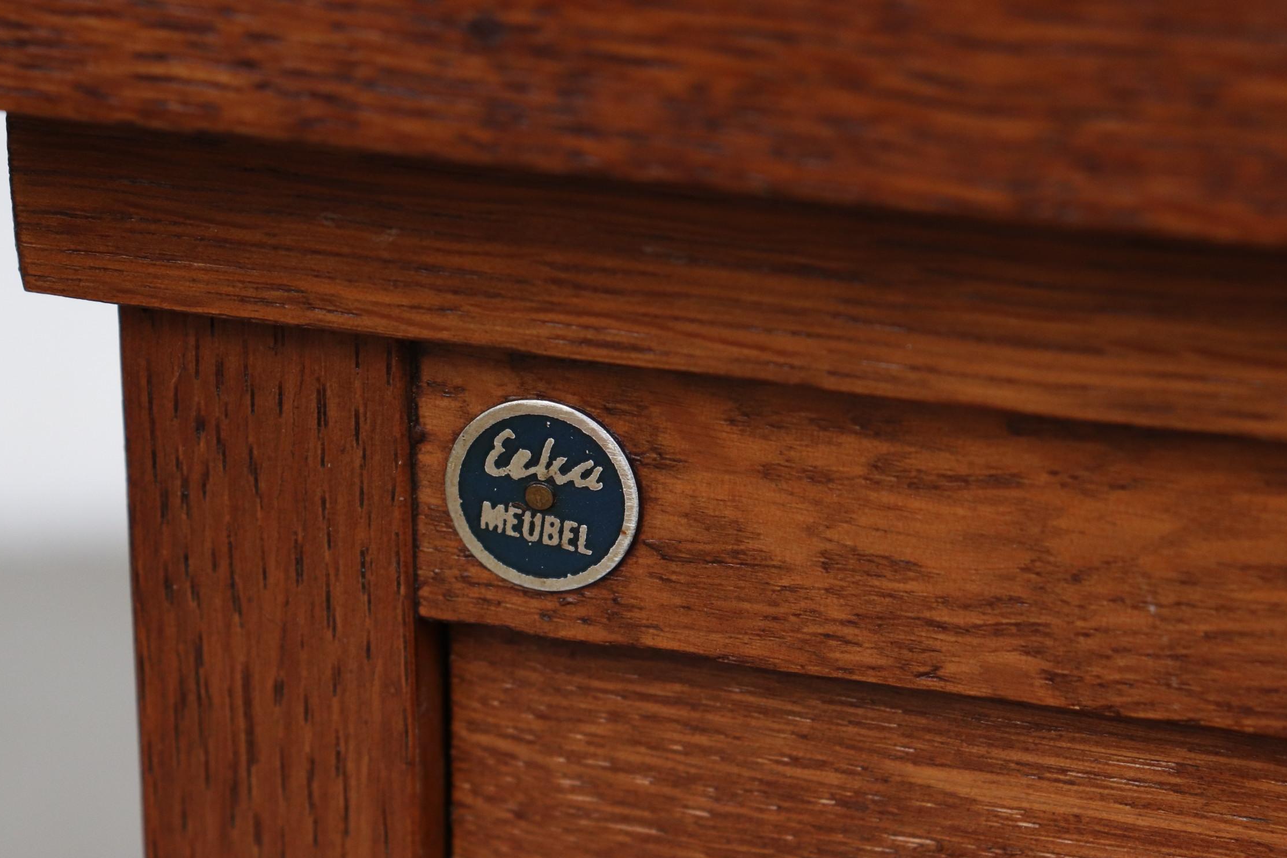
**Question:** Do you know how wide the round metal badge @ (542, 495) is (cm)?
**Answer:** Maybe 2.2 cm.

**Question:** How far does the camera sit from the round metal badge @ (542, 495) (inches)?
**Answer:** Depth: 12.2 in.

